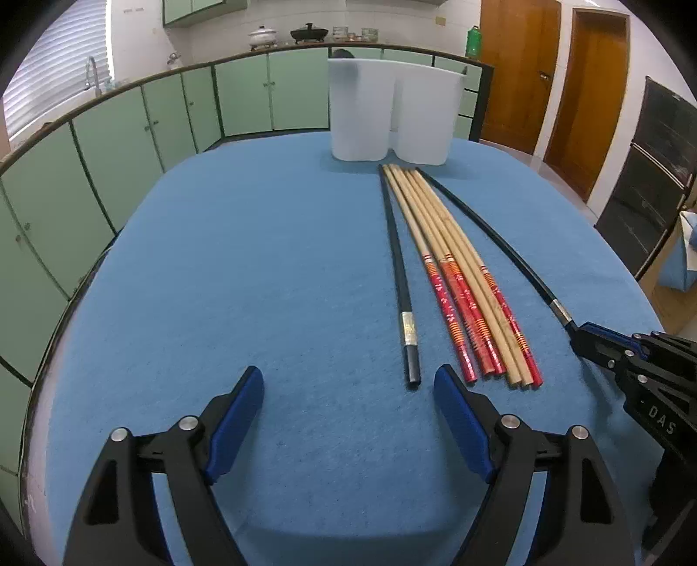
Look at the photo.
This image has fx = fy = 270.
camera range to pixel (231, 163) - 28 centimeters.
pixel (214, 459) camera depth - 6 centimeters.
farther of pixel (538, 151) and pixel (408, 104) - Pixel (538, 151).
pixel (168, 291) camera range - 15 centimeters.
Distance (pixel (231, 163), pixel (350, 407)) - 31 centimeters.
